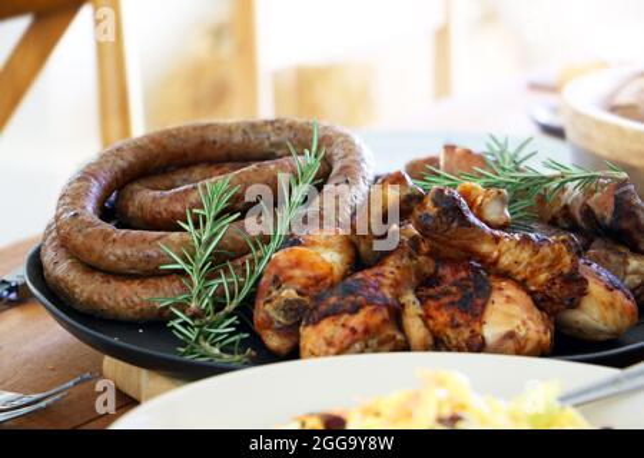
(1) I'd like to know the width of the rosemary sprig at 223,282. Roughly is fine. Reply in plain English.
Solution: Best guess: 56mm.
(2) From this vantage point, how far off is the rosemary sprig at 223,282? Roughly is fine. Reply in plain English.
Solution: Somewhere near 820mm.
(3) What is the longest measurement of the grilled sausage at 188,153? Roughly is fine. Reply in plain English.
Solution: It's 194mm long.
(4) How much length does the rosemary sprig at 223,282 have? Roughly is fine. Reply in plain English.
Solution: Somewhere around 147mm.
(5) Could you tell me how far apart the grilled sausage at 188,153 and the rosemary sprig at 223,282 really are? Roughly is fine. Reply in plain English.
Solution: It comes to 183mm.
